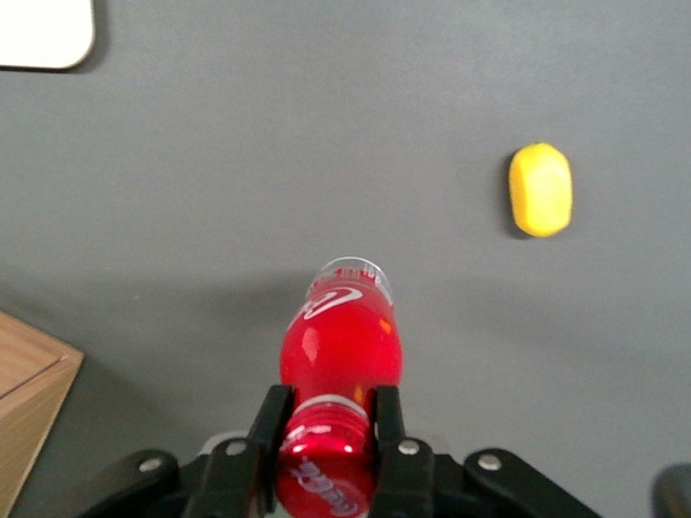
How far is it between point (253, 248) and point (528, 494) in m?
0.385

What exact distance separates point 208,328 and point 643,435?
0.471m

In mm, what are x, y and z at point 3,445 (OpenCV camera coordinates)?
(-289, 158, 399)

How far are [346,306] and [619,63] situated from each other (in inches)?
15.07

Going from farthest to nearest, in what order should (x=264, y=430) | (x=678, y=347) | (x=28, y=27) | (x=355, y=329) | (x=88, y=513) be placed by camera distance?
1. (x=678, y=347)
2. (x=28, y=27)
3. (x=355, y=329)
4. (x=264, y=430)
5. (x=88, y=513)

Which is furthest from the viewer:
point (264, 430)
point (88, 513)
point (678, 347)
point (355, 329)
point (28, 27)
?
point (678, 347)

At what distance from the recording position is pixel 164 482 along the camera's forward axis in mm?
103

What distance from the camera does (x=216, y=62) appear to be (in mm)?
411

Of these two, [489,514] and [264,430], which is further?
[264,430]

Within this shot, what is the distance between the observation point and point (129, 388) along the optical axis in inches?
19.21

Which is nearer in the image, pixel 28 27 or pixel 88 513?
pixel 88 513

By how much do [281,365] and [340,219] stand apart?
0.939ft

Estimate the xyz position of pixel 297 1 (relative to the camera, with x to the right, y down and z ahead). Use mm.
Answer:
(-42, -223, 398)

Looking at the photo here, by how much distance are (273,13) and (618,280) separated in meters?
0.408

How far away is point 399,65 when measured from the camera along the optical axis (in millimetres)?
408

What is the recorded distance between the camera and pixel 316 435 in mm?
115

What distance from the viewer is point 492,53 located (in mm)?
403

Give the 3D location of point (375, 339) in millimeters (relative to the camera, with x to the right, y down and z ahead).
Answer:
(11, 29, 167)

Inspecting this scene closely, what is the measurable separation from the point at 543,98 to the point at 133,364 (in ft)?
1.561

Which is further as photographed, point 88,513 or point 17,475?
point 17,475

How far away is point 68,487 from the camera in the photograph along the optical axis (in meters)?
0.517

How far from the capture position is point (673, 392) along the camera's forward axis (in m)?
0.474

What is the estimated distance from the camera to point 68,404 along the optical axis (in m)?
0.494
